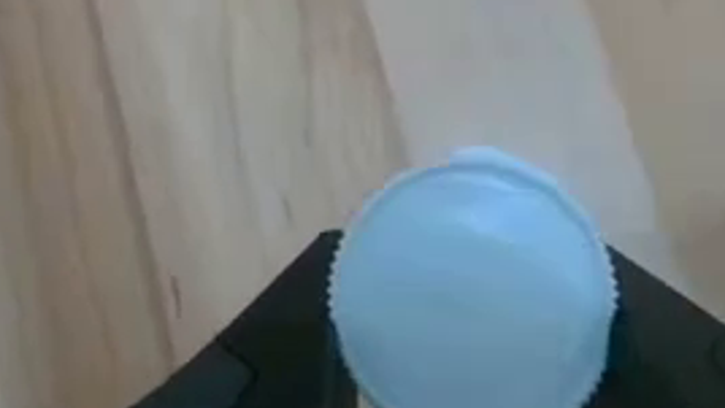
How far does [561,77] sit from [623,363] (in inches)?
4.30

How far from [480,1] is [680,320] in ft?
0.369

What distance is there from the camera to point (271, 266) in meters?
0.173

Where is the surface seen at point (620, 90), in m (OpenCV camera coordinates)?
(0.052, -0.023, 0.175)

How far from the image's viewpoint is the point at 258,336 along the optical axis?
0.251 feet

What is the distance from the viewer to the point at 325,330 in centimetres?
8.1

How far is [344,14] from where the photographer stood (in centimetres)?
17.9

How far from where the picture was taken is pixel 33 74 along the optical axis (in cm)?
17.9

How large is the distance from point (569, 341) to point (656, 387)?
14mm

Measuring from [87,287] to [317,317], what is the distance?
4.08 inches

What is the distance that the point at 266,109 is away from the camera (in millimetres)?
177

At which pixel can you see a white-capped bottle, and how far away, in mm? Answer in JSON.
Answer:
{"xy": [474, 301], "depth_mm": 83}

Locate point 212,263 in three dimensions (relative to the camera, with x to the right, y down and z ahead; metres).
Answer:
(-0.029, 0.011, 0.173)

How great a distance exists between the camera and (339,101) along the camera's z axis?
0.177 meters

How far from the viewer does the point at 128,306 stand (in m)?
0.172
